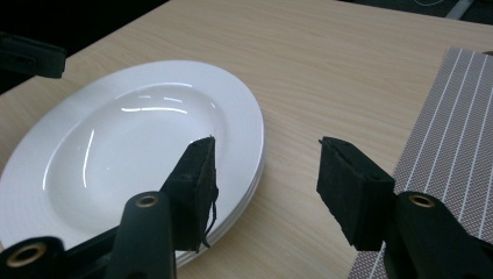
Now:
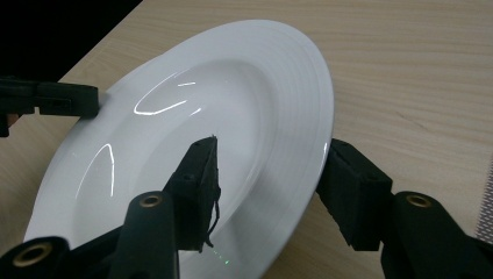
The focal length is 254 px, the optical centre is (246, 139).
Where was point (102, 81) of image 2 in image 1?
[93, 78]
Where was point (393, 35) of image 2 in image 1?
[339, 97]
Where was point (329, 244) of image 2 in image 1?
[260, 244]
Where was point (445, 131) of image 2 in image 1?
hidden
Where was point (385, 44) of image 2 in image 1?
[332, 102]
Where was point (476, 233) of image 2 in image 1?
hidden
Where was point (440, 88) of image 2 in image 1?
[361, 143]
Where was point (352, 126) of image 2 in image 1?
[296, 159]
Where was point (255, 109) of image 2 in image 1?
[224, 132]
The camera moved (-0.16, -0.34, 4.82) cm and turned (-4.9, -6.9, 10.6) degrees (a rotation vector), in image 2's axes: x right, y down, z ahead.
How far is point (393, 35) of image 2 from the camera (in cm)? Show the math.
Same point in image 1: (339, 97)
Lens distortion: small
Corrected for the turn = (339, 97) rotated by (4.9, 6.9, -10.6) degrees = (365, 51)
Shift in x = 365 − 393 = -28 px
Pixels from centre = 365 − 246 = 119 px
Depth = (focal length × move right − pixels from centre × move ahead) ÷ shift = (254 × (-0.16) − 119 × 4.82) ÷ (-28) = (-40.64 − 573.58) ÷ (-28) = -614.22 ÷ (-28) = 21.9 cm
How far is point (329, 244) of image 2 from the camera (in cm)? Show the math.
Same point in image 1: (260, 244)
Lens distortion: small
Corrected for the turn = (260, 244) rotated by (4.9, 6.9, -10.6) degrees = (307, 214)
Shift in y = 214 − 244 = -30 px
Pixels from centre = 214 − 139 = 75 px
Depth = (focal length × move down − pixels from centre × move ahead) ÷ shift = (254 × (-0.34) − 75 × 4.82) ÷ (-30) = (-86.36 − 361.5) ÷ (-30) = -447.86 ÷ (-30) = 14.9 cm
